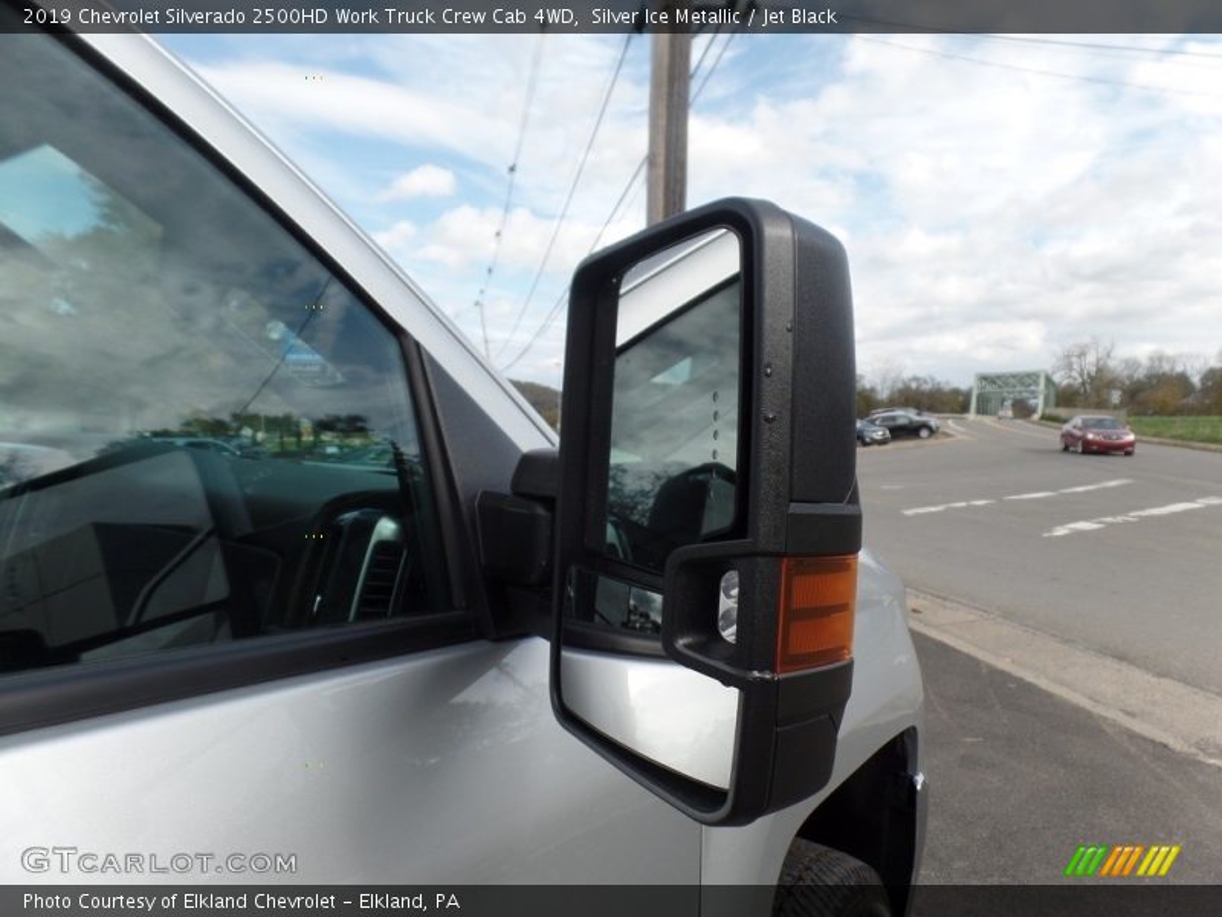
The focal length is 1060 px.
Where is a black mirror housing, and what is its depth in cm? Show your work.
Pixel: (767, 497)
Opposite edges: (730, 199), (730, 823)
Apparent span = 823 - 199 = 624 px
Real span: about 32.4 cm
Depth = focal length * real span / apparent span = 1060 * 32.4 / 624 = 55.0 cm
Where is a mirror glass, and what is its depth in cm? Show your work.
Pixel: (666, 505)
Opposite edges: (643, 757), (694, 239)
Apparent span = sqrt((694 - 643)^2 + (757 - 239)^2) = 521 px
Real span: about 37.8 cm
Depth = focal length * real span / apparent span = 1060 * 37.8 / 521 = 76.9 cm
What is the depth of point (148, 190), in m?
0.68
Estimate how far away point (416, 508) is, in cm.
79.9
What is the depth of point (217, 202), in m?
0.70
